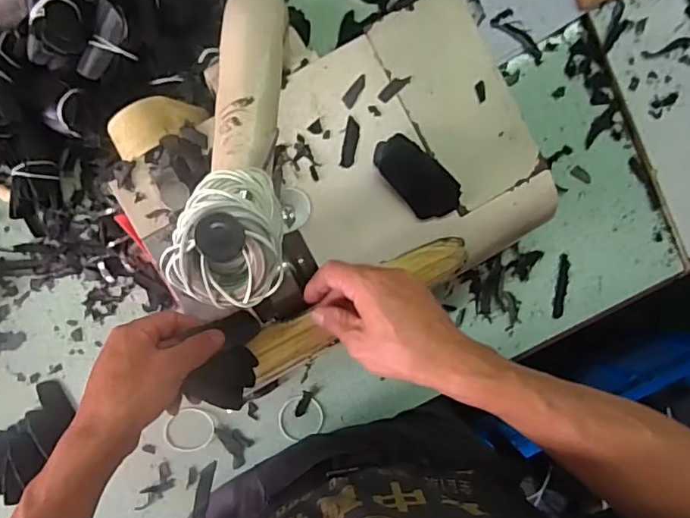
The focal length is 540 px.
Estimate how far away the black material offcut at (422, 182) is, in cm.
46.4
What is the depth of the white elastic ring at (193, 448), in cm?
60.6
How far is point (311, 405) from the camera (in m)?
0.61
